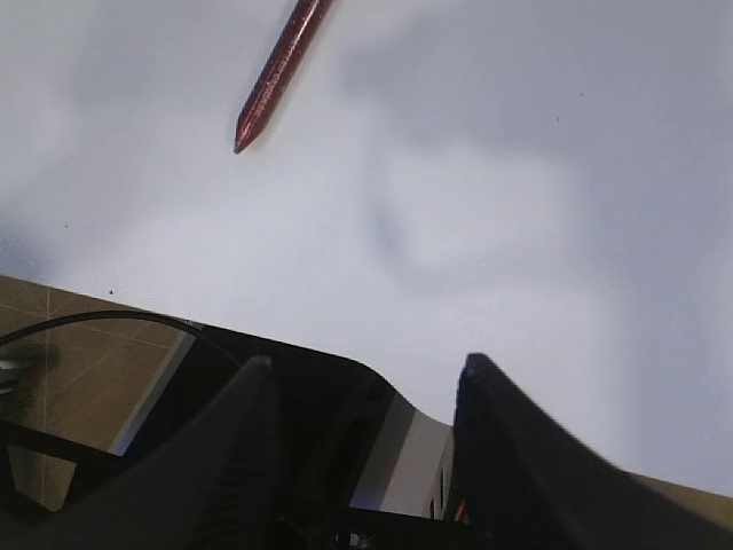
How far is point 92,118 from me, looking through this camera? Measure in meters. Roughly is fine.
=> 0.33 m
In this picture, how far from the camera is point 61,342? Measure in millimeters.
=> 1297 mm
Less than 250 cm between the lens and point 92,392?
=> yes
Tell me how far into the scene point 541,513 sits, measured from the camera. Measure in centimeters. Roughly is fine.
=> 7 cm
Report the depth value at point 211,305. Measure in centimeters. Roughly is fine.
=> 33 cm
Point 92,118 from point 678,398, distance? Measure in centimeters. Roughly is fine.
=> 35 cm
